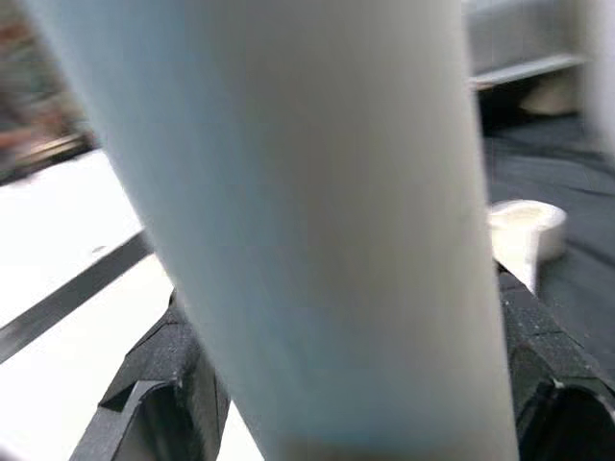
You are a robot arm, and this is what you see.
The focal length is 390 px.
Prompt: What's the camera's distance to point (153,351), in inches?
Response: 2.7 in

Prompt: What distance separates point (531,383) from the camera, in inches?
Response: 2.5 in

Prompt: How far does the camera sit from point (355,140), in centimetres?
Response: 4.6 cm

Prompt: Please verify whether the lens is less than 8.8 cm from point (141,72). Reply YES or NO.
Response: YES

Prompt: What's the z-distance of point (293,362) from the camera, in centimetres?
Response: 5.6 cm

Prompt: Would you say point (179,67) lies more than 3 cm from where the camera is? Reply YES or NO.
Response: YES

